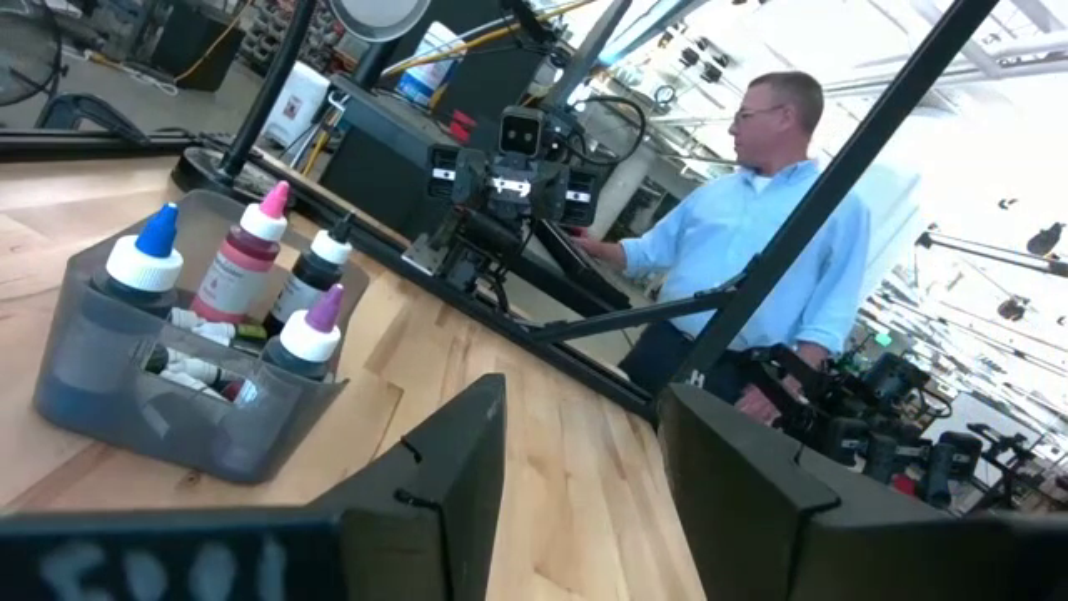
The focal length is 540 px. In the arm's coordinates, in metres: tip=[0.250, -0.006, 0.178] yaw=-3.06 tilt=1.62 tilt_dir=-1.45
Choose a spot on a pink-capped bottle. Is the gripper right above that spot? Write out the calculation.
Pink-capped bottle: at (231, 286)
Going straight down, the gripper lands: below the picture
Gap right in the picture ≈ -0.123 m
Gap up in the picture ≈ 0.147 m
Picture right, in the arm's axes = (cos(yaw), sin(yaw)) = (cos(-3.06), sin(-3.06)) = (-0.997, -0.082)
Picture up, in the arm's axes = (-sin(yaw), cos(yaw)) = (0.082, -0.997)
Move = gap right × picture right + gap up × picture up = -0.123 × (-0.997, -0.082) + 0.147 × (0.082, -0.997) = (0.135, -0.136) m
New position = tip + move = (0.250, -0.006) + (0.135, -0.136) = (0.385, -0.142) m
Distance to move = √(0.135² + (-0.136)²) = 0.192 m
Lined up (within 0.02 m)? 0.192 ≥ 0.02, so no
